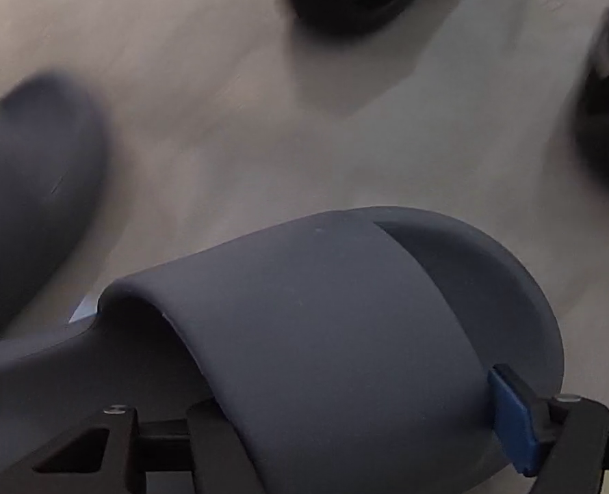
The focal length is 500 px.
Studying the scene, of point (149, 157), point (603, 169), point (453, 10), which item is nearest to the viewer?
point (603, 169)

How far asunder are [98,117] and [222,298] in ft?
0.61

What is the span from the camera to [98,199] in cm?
24.8

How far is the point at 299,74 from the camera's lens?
10.86 inches

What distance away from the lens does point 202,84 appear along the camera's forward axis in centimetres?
27.8

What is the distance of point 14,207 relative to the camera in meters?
0.20

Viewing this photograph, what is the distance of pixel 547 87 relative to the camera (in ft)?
0.86

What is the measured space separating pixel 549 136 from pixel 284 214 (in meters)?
0.14

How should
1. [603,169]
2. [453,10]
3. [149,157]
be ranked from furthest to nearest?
[453,10] > [149,157] > [603,169]

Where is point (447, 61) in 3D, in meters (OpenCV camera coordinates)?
(0.079, -0.108, 0.275)

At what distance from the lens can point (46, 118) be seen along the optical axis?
23.3cm

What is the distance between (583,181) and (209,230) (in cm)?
18.6

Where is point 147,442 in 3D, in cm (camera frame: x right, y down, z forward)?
(-3.0, 3.5, 8.5)

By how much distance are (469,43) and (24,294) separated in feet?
0.92

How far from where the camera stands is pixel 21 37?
0.33 m

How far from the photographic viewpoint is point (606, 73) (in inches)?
7.66

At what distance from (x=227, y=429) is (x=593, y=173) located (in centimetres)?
23.1

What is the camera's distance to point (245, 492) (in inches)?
2.60

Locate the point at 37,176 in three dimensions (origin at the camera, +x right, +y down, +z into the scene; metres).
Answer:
(-0.125, -0.032, 0.213)

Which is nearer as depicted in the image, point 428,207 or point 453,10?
point 428,207

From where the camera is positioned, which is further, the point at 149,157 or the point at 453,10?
the point at 453,10

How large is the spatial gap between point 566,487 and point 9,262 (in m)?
0.22

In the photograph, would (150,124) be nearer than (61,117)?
No
